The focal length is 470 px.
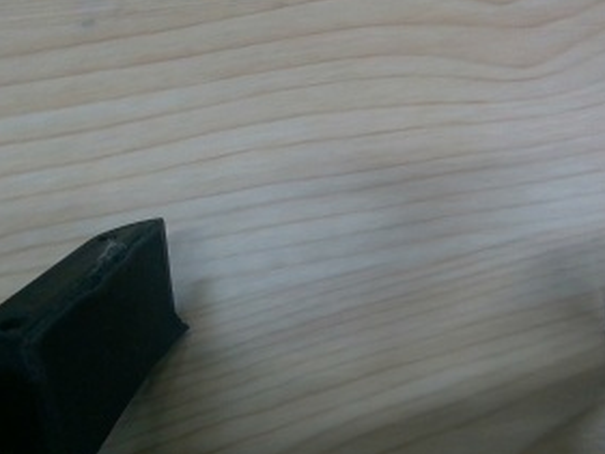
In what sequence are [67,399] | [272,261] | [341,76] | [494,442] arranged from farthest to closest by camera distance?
[341,76]
[272,261]
[494,442]
[67,399]

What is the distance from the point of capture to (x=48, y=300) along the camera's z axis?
6.5cm

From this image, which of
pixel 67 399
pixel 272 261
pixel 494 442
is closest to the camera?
pixel 67 399

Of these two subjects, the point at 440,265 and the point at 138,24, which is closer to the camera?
the point at 440,265

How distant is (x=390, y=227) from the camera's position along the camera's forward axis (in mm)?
107

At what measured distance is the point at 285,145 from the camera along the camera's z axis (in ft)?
0.39

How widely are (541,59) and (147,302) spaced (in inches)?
4.63

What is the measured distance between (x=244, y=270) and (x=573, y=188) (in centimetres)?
8.0

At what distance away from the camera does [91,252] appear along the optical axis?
0.08 meters

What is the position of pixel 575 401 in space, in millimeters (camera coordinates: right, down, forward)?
(54, 35, 87)

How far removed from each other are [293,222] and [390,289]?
27 millimetres

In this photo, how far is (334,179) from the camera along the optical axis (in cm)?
11.3

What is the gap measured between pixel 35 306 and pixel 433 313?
2.81 inches

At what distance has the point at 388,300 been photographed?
0.10 m

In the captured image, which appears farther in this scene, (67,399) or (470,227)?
(470,227)

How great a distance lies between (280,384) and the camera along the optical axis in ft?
0.31

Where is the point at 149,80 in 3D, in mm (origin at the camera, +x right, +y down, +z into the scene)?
(-41, -40, 131)

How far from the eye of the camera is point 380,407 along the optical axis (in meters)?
0.09

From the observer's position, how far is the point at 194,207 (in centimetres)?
11.3

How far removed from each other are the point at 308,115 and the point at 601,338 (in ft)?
0.28

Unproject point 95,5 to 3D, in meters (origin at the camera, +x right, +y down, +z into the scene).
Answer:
(-0.061, -0.066, 0.144)

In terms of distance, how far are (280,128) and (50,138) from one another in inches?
2.30
